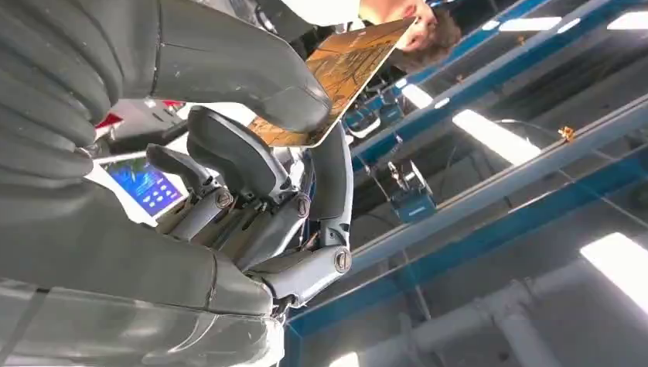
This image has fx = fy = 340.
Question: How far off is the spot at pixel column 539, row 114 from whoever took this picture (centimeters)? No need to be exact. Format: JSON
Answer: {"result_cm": 317}

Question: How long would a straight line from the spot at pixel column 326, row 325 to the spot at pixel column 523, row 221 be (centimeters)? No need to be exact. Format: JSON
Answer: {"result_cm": 156}

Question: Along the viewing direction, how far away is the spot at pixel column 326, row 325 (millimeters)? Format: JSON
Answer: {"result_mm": 2538}

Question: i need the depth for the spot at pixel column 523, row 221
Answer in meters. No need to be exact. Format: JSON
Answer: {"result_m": 2.06}

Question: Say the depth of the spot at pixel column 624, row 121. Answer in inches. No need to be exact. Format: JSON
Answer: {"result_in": 83}

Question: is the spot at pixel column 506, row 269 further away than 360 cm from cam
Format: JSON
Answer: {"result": false}

